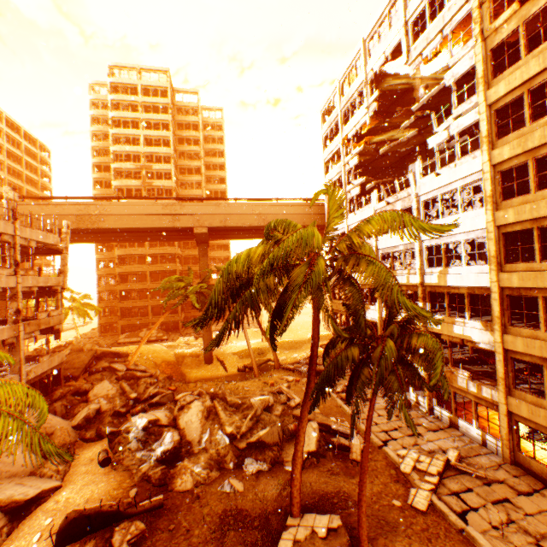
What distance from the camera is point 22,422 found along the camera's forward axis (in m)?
7.53

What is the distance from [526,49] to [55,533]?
2734 centimetres

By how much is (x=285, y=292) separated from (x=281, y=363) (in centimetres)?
2400

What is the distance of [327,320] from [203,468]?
10992 millimetres

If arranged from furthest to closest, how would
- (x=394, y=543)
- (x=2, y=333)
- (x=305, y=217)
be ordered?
(x=305, y=217), (x=2, y=333), (x=394, y=543)

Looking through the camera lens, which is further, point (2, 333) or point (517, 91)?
point (2, 333)

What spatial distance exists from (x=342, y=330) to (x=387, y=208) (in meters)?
17.6

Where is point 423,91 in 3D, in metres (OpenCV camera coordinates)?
(9.63, -11.72, 17.56)

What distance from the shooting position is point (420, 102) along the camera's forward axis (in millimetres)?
17891

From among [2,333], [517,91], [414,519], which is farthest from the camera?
[2,333]

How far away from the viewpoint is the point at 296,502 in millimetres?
10523

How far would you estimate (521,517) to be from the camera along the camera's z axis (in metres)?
10.5

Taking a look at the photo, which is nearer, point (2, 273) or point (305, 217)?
point (2, 273)

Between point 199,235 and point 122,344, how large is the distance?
23.5m

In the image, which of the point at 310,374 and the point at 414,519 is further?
the point at 414,519

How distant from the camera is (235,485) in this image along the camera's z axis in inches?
485

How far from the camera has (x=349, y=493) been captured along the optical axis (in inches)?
464

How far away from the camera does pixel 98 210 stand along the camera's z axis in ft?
100

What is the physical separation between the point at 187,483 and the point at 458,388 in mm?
15625

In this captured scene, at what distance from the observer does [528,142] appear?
39.0ft

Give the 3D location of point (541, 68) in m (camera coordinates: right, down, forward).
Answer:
(11.09, -8.47, 11.32)

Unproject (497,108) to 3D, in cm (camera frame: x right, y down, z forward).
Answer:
(1084, -799, 1321)

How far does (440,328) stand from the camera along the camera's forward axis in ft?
56.1
